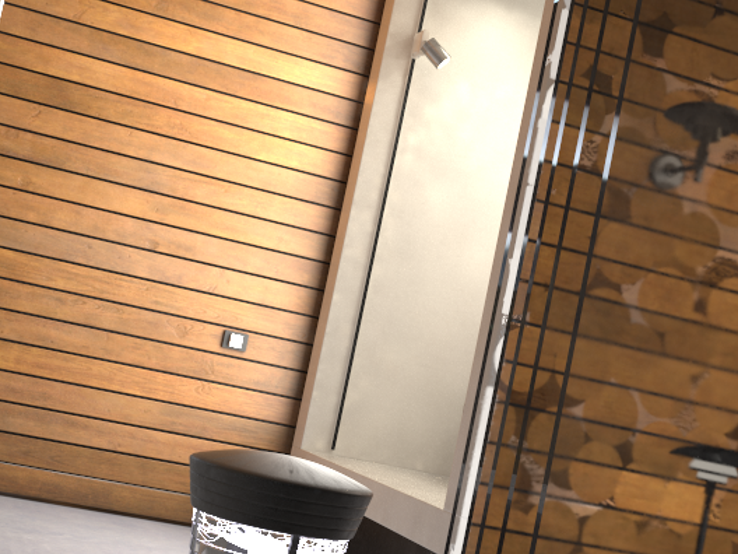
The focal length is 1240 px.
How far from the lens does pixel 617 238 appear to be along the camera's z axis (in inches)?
55.5

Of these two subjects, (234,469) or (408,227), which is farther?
(408,227)

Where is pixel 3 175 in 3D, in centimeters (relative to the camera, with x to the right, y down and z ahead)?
(-164, -45, 550)

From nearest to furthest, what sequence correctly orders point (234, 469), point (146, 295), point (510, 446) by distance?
point (510, 446), point (234, 469), point (146, 295)

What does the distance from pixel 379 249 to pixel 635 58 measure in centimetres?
447

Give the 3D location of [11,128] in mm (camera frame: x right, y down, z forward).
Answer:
(-1606, -669, 5530)

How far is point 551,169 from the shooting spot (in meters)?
1.54

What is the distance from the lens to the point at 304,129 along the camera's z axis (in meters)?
5.96

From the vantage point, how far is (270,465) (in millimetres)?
1699

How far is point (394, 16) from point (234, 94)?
0.86 metres

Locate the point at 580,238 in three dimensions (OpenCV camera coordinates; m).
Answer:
(0.25, -0.05, 1.48)

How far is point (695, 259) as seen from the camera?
1.44 m

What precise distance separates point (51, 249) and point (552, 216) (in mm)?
4360

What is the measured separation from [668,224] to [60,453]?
15.0 feet

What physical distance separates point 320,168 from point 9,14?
5.24 feet

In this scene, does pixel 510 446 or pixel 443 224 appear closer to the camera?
pixel 510 446

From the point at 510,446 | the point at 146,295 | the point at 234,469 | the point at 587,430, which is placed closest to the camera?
the point at 587,430

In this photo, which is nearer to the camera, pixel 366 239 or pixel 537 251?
pixel 537 251

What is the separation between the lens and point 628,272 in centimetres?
141

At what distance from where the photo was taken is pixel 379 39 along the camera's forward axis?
602 centimetres

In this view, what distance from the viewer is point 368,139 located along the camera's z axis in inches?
231

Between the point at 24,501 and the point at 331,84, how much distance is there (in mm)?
2421

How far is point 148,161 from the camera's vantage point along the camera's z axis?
5.73 m
